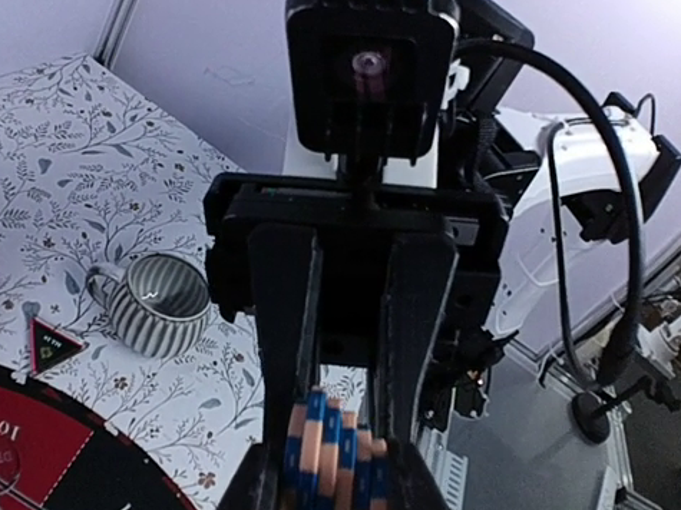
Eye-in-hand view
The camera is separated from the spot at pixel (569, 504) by 653 millimetres.
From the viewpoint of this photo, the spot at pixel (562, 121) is 320 millimetres away.
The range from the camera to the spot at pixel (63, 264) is 472 millimetres.
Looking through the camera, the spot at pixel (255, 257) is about 136 millimetres away.
